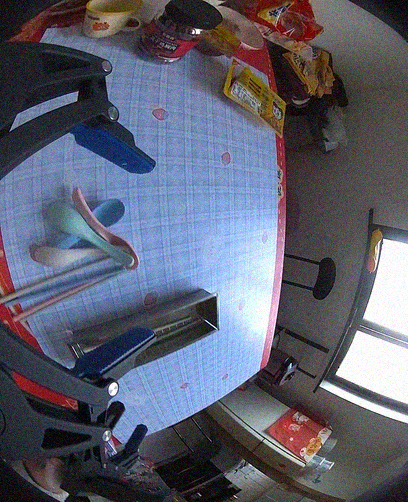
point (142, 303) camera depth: 12.5 inches.
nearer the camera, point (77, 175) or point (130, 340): Point (130, 340).
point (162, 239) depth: 12.5 inches.
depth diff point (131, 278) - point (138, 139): 1.8 inches.
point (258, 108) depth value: 12.9 inches.
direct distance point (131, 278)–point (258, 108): 16.9 inches.
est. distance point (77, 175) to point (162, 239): 6.8 inches.
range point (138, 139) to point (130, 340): 11.1 inches.
